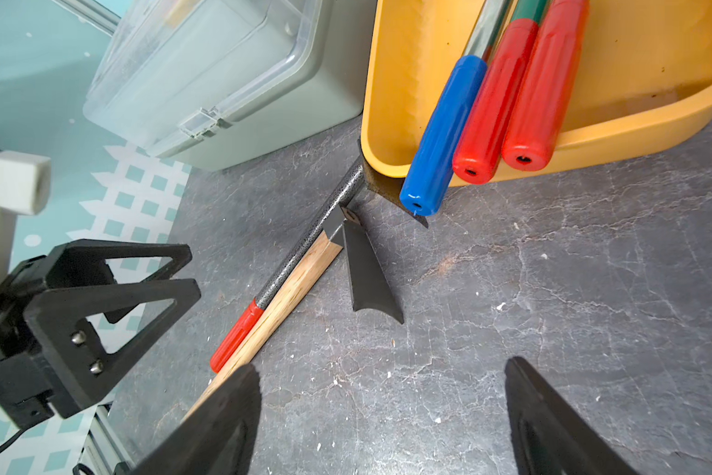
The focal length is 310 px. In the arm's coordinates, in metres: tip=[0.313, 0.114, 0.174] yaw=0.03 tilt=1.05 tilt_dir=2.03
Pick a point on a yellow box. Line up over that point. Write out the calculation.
Yellow box: pixel (693, 10)
Where the gripper would land: (518, 382)
Offset right in the image ≈ 0.157 m
Offset up in the image ≈ 0.212 m
Image right, in the arm's axes = (cos(yaw), sin(yaw)) = (cos(0.03), sin(0.03)) = (1.000, 0.030)
Image up, in the arm's axes = (-sin(yaw), cos(yaw)) = (-0.030, 1.000)
Move = offset right × image right + offset up × image up = 0.157 × (1.000, 0.030) + 0.212 × (-0.030, 1.000) = (0.151, 0.217) m
Goal = tip + move = (0.313, 0.114) + (0.151, 0.217) = (0.464, 0.331) m
Distance to move = √(0.151² + 0.217²) = 0.264 m
Lined up already (within 0.02 m)? 0.264 ≥ 0.02, so no
